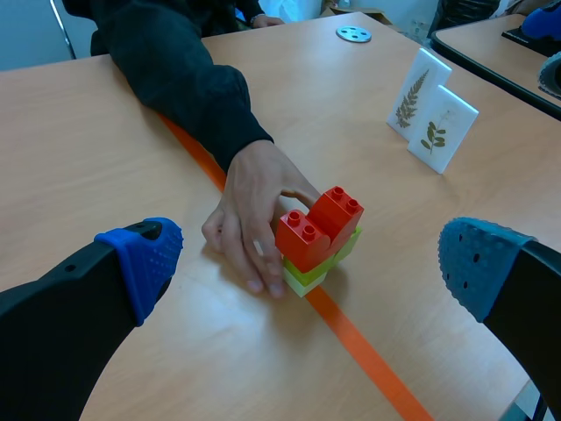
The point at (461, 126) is three inches above the table.
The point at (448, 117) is three inches above the table.
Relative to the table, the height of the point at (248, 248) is one inch.
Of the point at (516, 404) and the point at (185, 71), the point at (516, 404) is lower.
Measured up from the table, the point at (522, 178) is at zero inches.
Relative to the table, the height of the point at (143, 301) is eight inches.
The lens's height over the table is eleven inches.
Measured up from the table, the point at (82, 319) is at eight inches.
